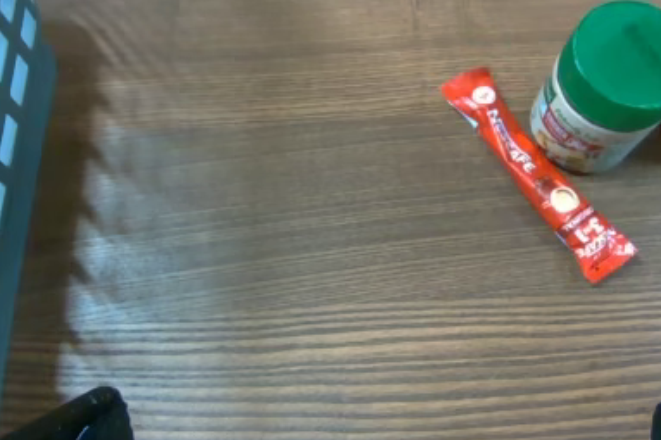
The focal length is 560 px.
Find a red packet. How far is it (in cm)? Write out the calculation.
Position in the image: (601, 245)
Edges: (457, 78), (615, 268)
Span in pixels = √((615 - 457)² + (268 - 78)²) = 247 px
Real span ≈ 15.3 cm
Distance from the camera = focal length × real span / span in pixels = 560 × 15.3 / 247 = 34.7 cm
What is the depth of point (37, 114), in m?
0.33
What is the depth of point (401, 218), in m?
0.34
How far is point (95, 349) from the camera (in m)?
0.31
